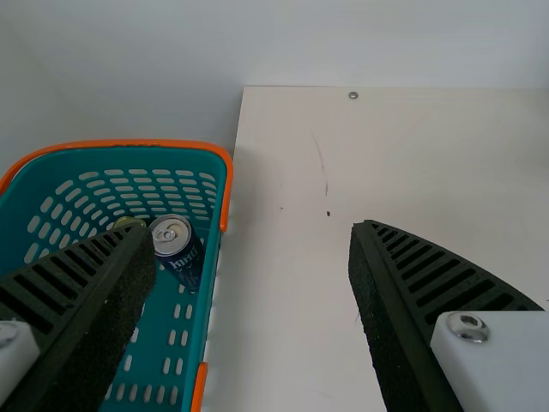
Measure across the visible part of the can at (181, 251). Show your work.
True size ≈ 5.1 cm
Edges: (162, 263), (200, 241)
Size in pixels = √((200 − 162)² + (263 − 241)²) = 44 px
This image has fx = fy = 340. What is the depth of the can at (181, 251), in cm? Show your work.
Depth = focal length × true size ÷ size in pixels = 340 × 5.1 ÷ 44 = 39.4 cm
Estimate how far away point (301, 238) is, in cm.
39.7
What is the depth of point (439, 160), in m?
0.441
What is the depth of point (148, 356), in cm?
46.5
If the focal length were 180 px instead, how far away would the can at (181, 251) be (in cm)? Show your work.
Depth = focal length × true size ÷ size in pixels = 180 × 5.1 ÷ 44 = 20.9 cm
